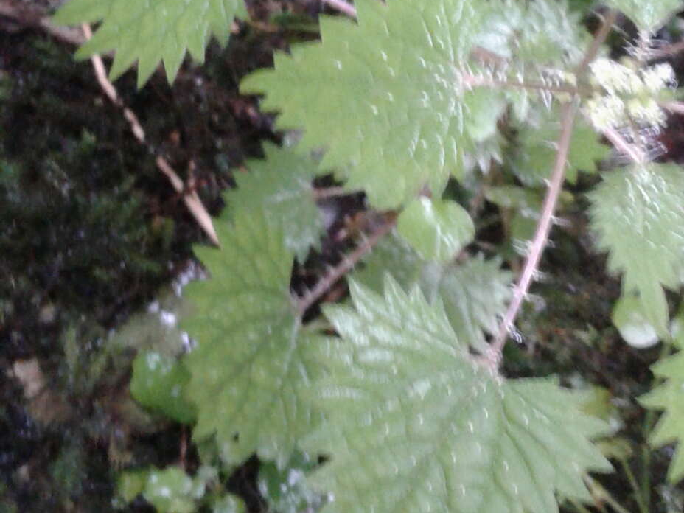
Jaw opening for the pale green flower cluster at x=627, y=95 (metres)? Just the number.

0.024

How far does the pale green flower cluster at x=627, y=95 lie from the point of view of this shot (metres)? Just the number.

0.290

